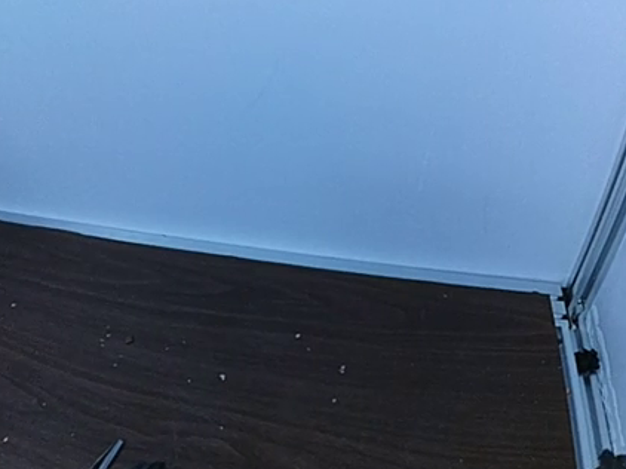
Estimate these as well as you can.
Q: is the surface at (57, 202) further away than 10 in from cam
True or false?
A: true
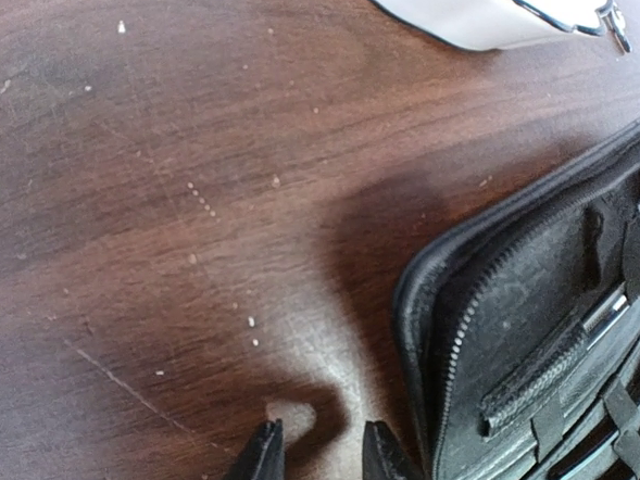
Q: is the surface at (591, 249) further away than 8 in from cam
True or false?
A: false
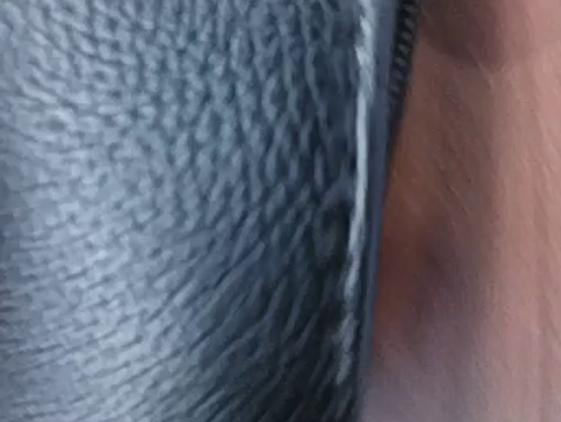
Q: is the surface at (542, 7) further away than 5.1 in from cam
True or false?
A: false
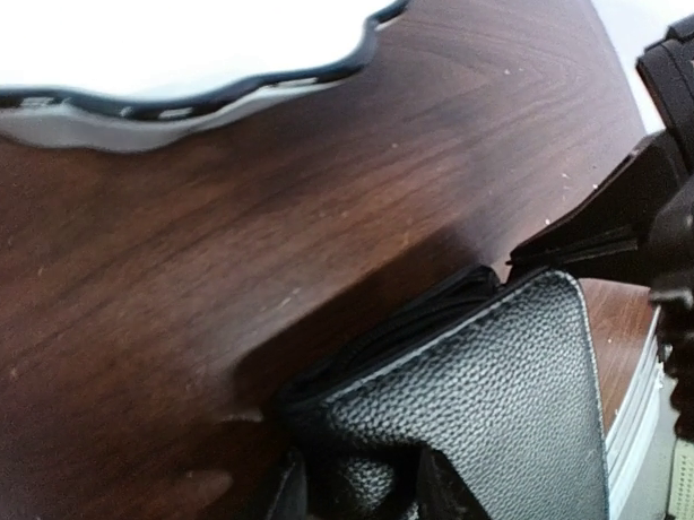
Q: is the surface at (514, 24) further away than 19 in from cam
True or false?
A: false
